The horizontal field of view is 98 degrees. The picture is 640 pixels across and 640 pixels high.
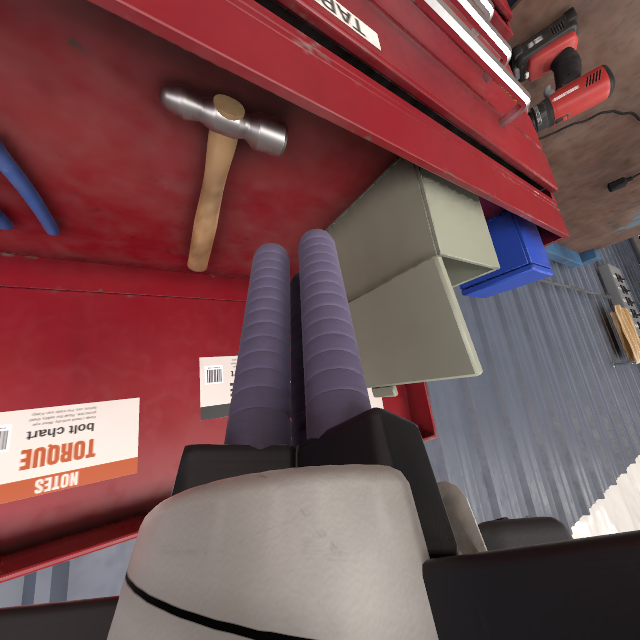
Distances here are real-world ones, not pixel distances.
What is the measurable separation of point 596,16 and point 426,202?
858mm

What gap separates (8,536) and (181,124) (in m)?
0.517

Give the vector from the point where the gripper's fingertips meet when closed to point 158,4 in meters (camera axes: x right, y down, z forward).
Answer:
(-0.077, -0.139, 0.012)

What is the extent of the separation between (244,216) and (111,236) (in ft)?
0.643

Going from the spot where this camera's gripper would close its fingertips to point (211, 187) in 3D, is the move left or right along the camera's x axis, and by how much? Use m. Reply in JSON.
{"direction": "left", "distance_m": 0.109}

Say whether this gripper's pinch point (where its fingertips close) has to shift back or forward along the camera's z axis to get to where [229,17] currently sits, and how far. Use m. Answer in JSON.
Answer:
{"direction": "forward", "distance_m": 0.039}

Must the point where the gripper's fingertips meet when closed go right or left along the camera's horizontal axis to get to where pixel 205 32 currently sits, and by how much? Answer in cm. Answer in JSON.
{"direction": "left", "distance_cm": 5.6}

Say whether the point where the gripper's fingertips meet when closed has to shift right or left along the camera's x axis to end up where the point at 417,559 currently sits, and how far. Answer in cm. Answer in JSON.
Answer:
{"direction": "right", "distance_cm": 2.3}

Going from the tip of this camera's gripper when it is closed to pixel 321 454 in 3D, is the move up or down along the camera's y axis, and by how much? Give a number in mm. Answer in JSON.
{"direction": "down", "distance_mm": 60}

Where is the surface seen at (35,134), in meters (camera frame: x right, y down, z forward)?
(-0.254, -0.166, 0.246)

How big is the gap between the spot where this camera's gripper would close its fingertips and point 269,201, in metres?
0.272

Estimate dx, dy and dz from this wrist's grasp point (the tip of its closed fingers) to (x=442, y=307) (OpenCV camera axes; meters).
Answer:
(0.130, 0.020, 0.131)

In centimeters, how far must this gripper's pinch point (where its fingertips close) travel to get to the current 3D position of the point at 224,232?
33.5

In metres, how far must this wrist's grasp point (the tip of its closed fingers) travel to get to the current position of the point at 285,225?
0.315

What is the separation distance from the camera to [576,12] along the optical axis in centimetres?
61.2

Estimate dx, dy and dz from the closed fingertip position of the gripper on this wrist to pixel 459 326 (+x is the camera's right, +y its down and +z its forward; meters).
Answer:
(0.141, 0.038, 0.121)

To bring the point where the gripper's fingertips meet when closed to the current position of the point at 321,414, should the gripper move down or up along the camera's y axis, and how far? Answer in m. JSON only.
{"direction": "down", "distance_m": 0.053}

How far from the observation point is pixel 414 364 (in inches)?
11.97

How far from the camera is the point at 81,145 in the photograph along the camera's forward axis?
0.262m

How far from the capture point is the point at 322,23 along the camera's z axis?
21.9 cm
